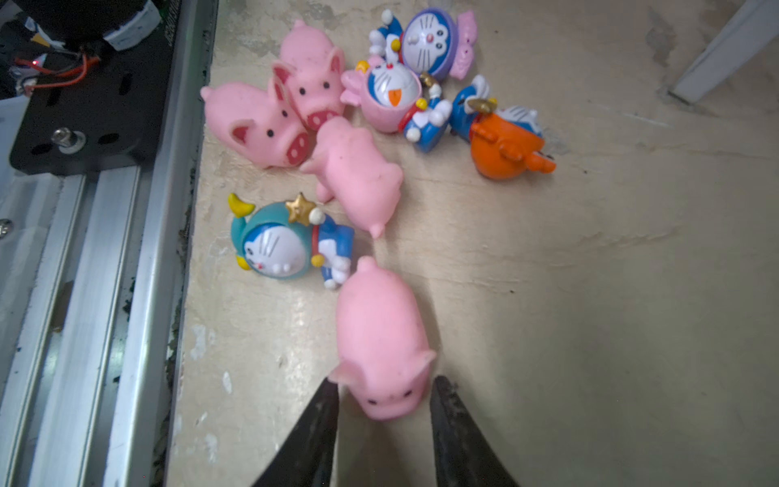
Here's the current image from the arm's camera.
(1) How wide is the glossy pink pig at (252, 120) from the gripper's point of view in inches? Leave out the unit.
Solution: 1.5
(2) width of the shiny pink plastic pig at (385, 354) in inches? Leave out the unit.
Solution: 1.2
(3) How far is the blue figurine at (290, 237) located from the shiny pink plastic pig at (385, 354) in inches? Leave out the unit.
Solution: 2.0
